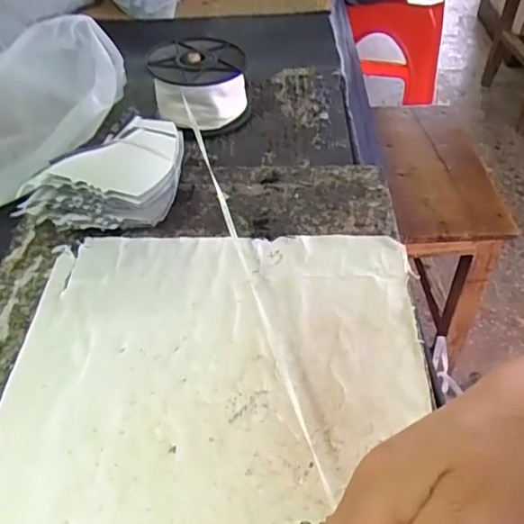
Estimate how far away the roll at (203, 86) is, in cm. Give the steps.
Edge pixels: (147, 67), (245, 67)
Real size ≈ 9.5 cm
Size in the image = 245 - 147 = 98 px
Focal length ≈ 560 px
Depth = focal length * real size / size in the image = 560 * 9.5 / 98 = 54.3 cm
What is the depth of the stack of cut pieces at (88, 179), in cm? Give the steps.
Edge pixels: (19, 189), (177, 189)
Real size ≈ 12.4 cm
Size in the image = 177 - 19 = 158 px
Depth = focal length * real size / size in the image = 560 * 12.4 / 158 = 43.9 cm
